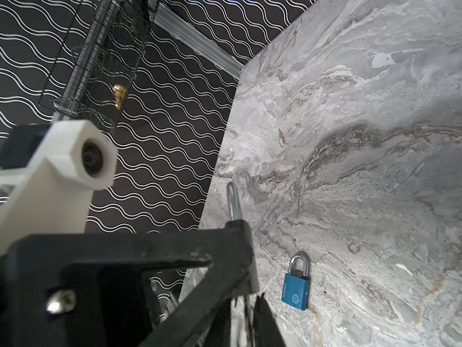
How far do I shift left or right to line up with the blue padlock near [296, 291]? Reply in plain English.
The arm's lateral step to align the jaws with the blue padlock near [296, 291] is 0.072 m to the right.
Along the approach direction, how far must the gripper still advance to reach the blue padlock near [296, 291]? Reply in plain English.
In the pointing direction, the distance still to close between the jaws and the blue padlock near [296, 291] is 0.130 m.
